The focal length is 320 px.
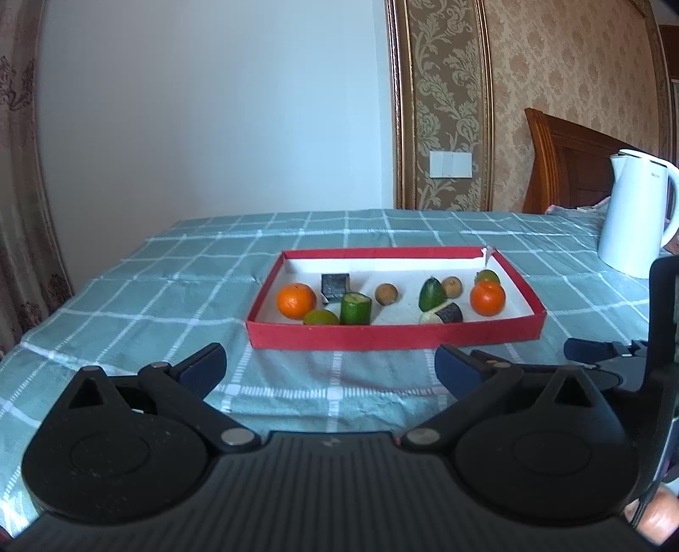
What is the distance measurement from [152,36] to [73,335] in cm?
94.7

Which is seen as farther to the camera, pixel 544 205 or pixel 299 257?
pixel 544 205

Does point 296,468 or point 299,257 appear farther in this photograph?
point 299,257

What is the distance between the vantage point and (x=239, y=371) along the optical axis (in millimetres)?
277

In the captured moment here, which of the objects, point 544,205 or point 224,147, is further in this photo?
point 544,205

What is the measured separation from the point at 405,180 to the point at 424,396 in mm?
825

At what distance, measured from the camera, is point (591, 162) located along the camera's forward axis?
1063mm

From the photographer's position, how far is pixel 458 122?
920 mm

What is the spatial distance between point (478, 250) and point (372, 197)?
64.6 centimetres

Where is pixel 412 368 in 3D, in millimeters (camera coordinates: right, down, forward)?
(74, 91, 273)

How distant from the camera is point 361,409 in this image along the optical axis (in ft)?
0.77

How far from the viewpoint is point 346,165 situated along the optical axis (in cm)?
99.0

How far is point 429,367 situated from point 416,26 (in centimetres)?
100.9

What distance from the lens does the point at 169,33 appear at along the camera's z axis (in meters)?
0.70

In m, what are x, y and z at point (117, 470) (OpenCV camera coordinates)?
(-0.041, 0.038, 0.041)

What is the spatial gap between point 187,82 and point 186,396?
102.3 cm

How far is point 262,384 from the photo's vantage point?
0.860 feet

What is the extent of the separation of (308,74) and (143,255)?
0.71 meters

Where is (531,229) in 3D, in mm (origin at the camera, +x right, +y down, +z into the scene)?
(466, -93, 626)

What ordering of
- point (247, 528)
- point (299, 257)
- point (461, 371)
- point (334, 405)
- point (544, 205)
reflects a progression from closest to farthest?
point (247, 528), point (461, 371), point (334, 405), point (299, 257), point (544, 205)

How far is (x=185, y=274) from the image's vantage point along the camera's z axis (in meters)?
0.47

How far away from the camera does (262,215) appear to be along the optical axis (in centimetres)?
78.2

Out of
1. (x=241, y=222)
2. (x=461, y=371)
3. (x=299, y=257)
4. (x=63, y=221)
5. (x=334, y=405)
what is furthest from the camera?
(x=63, y=221)
